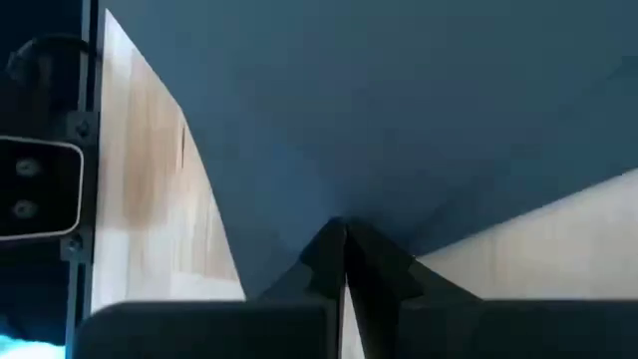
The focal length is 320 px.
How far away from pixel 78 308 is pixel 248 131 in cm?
14.0

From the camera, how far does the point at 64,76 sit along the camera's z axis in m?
0.166

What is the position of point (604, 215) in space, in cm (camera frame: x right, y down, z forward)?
(8.0, 1.0, 9.0)

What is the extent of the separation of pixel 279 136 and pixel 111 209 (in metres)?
0.103

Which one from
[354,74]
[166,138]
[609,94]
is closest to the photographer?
[609,94]

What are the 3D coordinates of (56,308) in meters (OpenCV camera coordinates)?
(-0.147, 0.072, 0.179)

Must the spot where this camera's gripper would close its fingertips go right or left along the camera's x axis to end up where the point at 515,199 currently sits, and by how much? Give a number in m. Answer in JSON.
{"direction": "right", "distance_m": 0.050}

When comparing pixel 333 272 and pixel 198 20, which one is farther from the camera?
pixel 198 20

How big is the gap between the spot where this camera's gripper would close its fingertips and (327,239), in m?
0.028

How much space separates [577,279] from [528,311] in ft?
0.258

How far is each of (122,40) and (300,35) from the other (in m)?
0.103

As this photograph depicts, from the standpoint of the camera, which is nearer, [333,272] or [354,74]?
[333,272]

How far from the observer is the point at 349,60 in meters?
0.118

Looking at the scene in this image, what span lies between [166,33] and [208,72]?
34mm

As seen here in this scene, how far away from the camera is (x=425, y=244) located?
10.8 cm

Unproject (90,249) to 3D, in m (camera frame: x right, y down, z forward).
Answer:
(-0.120, 0.037, 0.168)

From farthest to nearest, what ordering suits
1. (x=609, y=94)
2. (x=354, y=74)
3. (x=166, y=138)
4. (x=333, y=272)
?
(x=166, y=138), (x=354, y=74), (x=609, y=94), (x=333, y=272)

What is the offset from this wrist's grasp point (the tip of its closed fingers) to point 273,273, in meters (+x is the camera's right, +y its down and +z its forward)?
(-0.028, 0.019, 0.019)

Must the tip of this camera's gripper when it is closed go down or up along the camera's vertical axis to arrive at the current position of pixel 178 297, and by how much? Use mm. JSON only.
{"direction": "down", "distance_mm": 35}

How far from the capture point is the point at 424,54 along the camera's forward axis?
10.7cm

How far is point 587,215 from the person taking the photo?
91 mm

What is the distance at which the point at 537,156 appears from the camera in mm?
96

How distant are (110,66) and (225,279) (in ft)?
0.417

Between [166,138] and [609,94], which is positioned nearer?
[609,94]

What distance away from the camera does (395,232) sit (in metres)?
0.112

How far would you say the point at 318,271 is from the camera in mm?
66

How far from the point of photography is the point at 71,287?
17.5 cm
